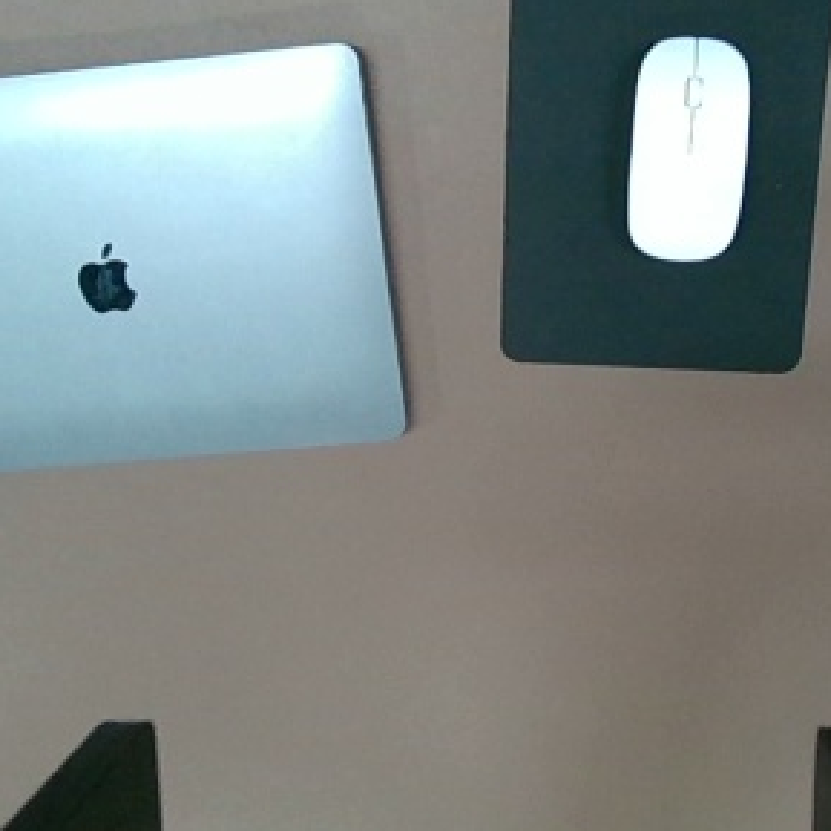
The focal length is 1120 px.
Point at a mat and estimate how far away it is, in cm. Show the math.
Position in the image: (576, 237)
Opposite edges: (508, 161), (819, 174)
Apparent span = sqrt((819 - 508)^2 + (174 - 161)^2) = 311 px
Physical span ≈ 16.3 cm
Distance = focal length * physical span / apparent span = 1120 * 16.3 / 311 = 58.7 cm
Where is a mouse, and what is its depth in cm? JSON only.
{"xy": [685, 148], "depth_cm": 56.1}
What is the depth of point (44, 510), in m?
0.639
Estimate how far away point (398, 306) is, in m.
0.607
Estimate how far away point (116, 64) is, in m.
0.575
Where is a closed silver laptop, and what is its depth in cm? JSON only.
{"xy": [102, 260], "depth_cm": 59.6}
